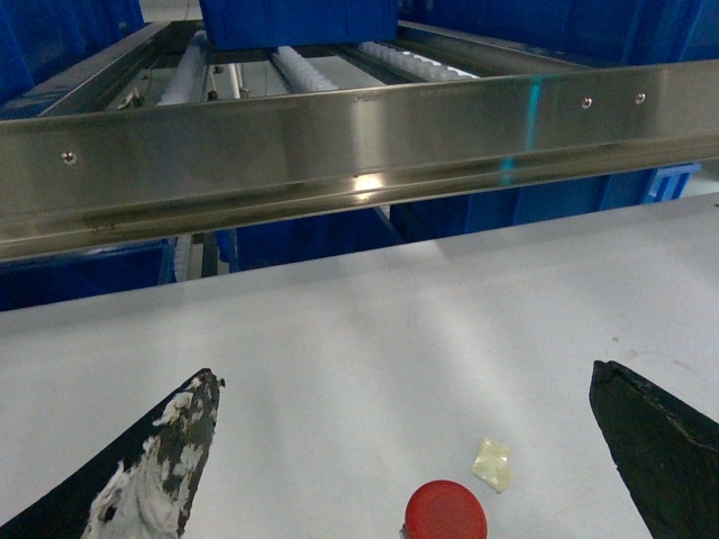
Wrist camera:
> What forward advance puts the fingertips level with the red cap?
Roughly 5.1 cm.
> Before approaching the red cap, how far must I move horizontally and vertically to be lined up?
2.6 cm right and 13.0 cm down, then it's aligned.
